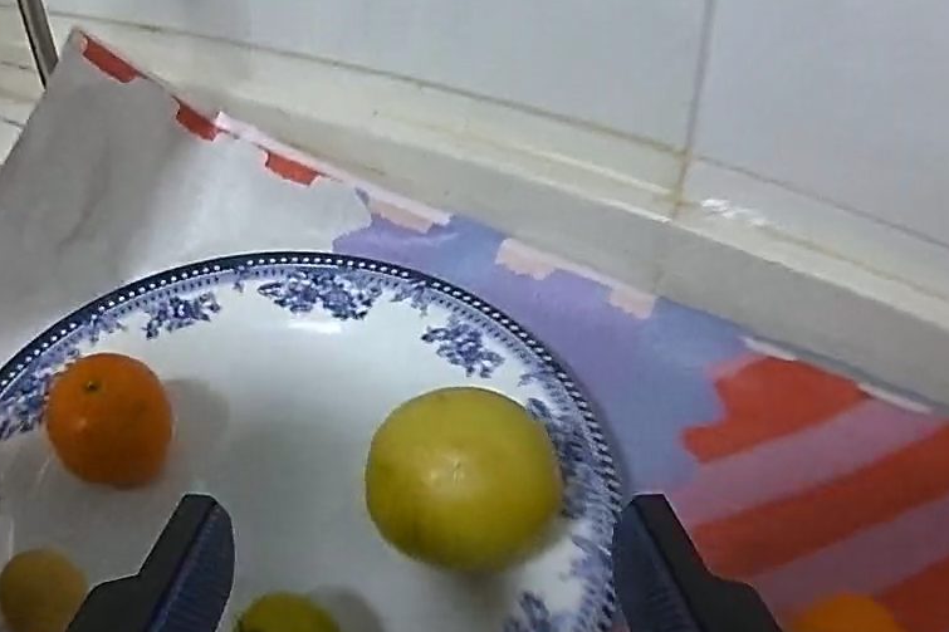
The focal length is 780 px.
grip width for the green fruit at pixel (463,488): 50 mm
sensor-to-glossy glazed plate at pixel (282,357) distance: 266 mm
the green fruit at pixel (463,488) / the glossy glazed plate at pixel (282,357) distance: 104 mm
